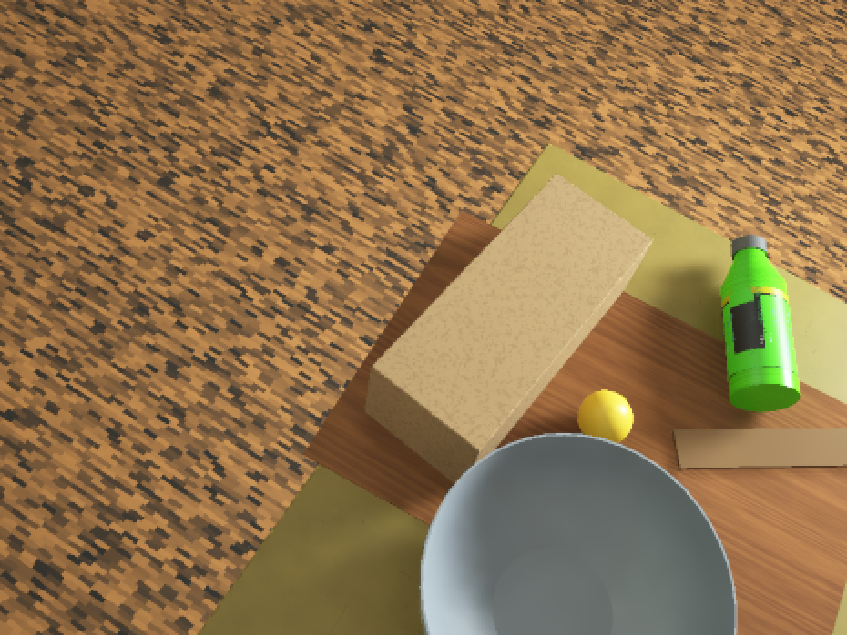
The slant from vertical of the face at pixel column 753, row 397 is 0 degrees.
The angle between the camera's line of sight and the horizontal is 61 degrees.
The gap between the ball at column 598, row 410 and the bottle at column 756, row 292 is 88 millimeters.
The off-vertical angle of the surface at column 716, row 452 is 90 degrees.
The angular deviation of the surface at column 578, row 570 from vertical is 89 degrees.
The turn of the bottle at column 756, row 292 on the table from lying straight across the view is 85 degrees.
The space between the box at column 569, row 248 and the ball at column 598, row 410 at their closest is 32 millimeters.
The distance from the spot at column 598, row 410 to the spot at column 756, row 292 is 179 millimeters.
